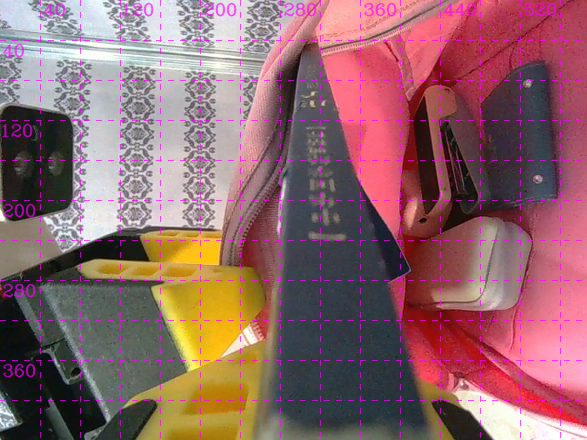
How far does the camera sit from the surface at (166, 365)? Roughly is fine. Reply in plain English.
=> Roughly 12 centimetres from the viewpoint.
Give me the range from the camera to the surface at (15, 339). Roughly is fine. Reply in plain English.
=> Its depth is about 13 centimetres.
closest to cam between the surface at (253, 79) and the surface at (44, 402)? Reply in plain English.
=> Looks like the surface at (44, 402).
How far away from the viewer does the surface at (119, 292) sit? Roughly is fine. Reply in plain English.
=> 11 centimetres or so.
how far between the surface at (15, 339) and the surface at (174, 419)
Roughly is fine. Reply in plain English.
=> ~10 centimetres
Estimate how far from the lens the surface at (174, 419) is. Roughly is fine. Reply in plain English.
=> 6 centimetres or so.
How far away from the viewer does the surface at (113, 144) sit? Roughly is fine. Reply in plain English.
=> 78 centimetres or so.
